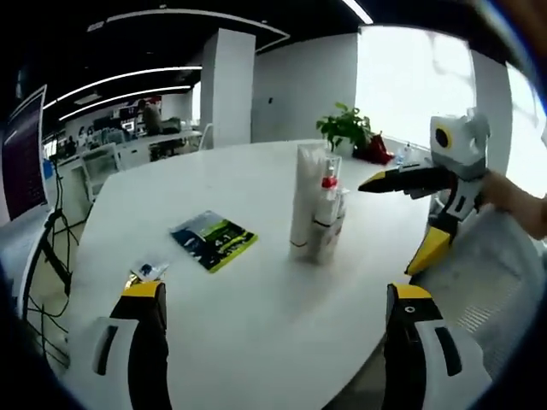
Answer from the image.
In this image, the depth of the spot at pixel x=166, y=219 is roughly 0.373 m.
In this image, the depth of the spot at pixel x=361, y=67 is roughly 1.808 m.
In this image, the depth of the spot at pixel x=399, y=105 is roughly 1.698 m.
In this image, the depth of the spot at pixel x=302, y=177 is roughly 0.225 m.
